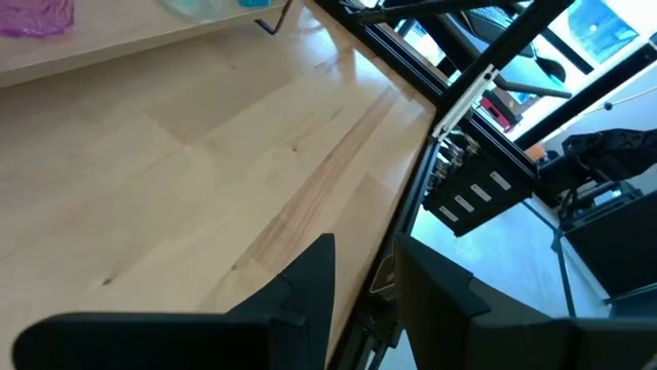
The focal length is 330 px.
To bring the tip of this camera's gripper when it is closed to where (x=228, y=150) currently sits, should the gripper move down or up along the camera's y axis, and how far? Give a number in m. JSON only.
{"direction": "up", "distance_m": 0.053}

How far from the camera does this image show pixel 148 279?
8.00 inches

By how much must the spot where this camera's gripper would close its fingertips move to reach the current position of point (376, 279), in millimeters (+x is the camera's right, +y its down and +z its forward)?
(27, 56, 166)

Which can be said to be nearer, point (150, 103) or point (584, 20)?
point (150, 103)

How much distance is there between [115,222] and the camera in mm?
212

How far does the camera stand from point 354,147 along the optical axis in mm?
402

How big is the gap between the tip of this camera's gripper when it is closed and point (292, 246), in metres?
0.171

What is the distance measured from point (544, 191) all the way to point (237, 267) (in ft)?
1.999

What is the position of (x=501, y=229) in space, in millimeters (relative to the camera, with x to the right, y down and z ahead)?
(1116, 270, 2172)

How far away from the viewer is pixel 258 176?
11.68 inches

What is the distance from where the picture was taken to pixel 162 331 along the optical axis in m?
0.035

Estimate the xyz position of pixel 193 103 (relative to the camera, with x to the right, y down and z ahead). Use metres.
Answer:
(-0.127, -0.078, 0.305)

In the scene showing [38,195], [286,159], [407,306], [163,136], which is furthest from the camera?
[286,159]

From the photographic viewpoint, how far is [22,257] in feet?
0.580

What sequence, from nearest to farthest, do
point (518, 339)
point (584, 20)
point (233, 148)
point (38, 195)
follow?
point (518, 339) < point (38, 195) < point (233, 148) < point (584, 20)

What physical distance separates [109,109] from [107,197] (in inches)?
3.17

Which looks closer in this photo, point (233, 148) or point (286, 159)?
point (233, 148)

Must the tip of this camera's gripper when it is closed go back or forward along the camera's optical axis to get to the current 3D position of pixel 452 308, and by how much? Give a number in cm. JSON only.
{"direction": "back", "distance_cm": 4.5}

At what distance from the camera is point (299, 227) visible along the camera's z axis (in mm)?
288

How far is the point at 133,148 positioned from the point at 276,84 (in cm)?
18.9

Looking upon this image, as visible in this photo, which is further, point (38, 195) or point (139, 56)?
point (139, 56)

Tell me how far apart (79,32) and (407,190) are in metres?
0.343

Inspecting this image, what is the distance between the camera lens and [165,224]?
228mm

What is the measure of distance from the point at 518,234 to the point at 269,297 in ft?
8.475

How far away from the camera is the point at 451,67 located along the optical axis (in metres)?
0.760

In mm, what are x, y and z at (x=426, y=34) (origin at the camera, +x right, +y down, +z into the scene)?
(220, -356, 765)

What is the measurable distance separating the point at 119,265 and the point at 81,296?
2.4 cm
